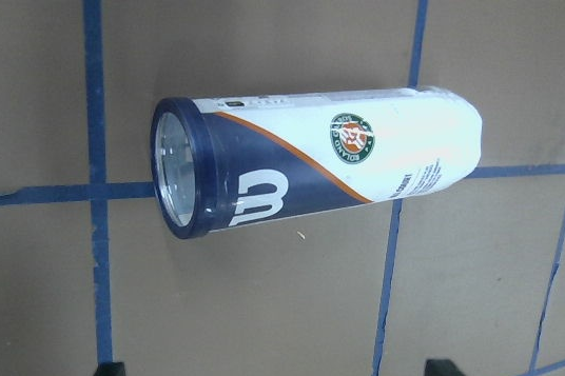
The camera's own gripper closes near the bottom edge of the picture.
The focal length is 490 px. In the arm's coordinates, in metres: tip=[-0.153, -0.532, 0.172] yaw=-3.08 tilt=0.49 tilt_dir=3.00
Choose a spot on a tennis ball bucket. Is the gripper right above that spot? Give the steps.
Tennis ball bucket: at (237, 160)
Where the gripper would land: (131, 239)
Offset right in the picture ≈ 0.039 m
Offset up in the picture ≈ 0.054 m
Picture right, in the arm's axes = (cos(yaw), sin(yaw)) = (cos(-3.08), sin(-3.08)) = (-0.998, -0.062)
Picture up, in the arm's axes = (-sin(yaw), cos(yaw)) = (0.062, -0.998)
Move = offset right × picture right + offset up × picture up = 0.039 × (-0.998, -0.062) + 0.054 × (0.062, -0.998) = (-0.036, -0.056) m
Goal = tip + move = (-0.153, -0.532) + (-0.036, -0.056) = (-0.189, -0.588) m
Length of the move = √((-0.036)² + (-0.056)²) = 0.067 m
Lined up (within 0.02 m)? 0.067 ≥ 0.02, so no
